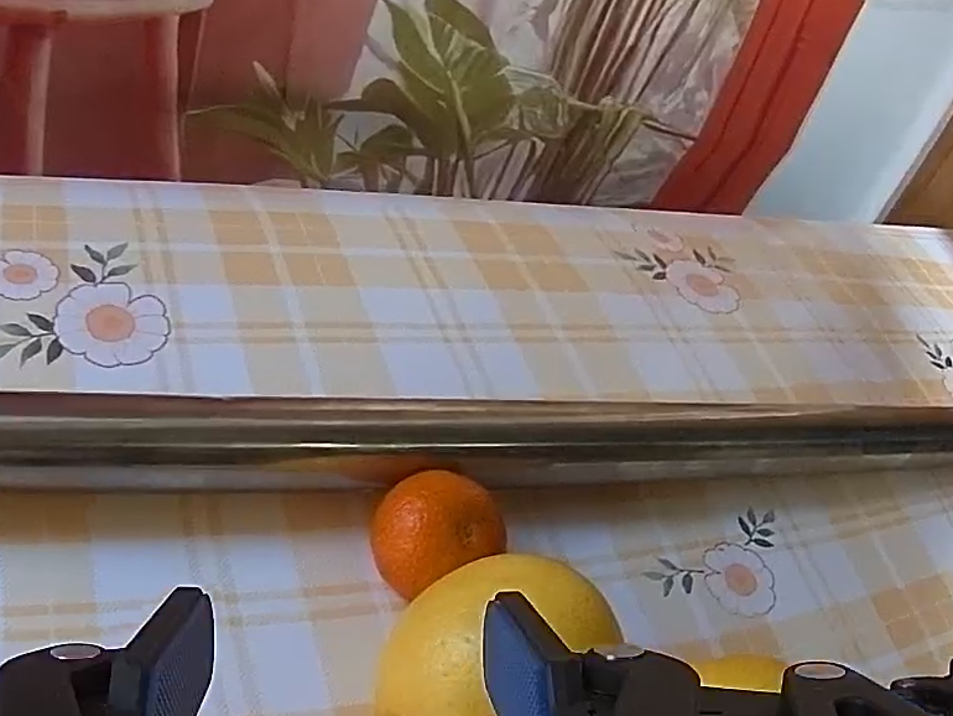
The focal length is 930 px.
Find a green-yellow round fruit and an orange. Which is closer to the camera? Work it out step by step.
Green-yellow round fruit: at (432, 707), depth ≈ 19.8 cm
Orange: at (432, 523), depth ≈ 24.2 cm
Comparison: 19.8 < 24.2
Closer to the camera: green-yellow round fruit
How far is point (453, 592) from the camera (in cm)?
20.9
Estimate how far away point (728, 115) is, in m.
0.686
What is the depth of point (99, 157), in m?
0.654
